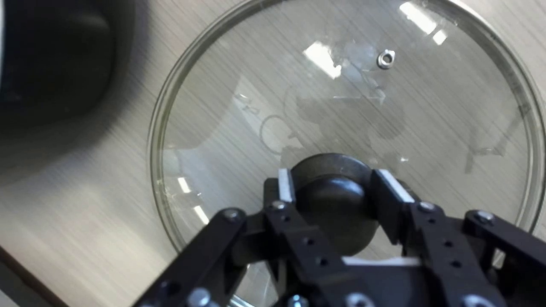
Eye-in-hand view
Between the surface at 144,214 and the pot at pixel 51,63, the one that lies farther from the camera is the surface at 144,214.
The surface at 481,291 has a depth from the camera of 76 mm.
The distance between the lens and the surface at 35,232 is 269 mm.
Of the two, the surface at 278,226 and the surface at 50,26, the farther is the surface at 50,26.
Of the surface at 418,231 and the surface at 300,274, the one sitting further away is the surface at 418,231.
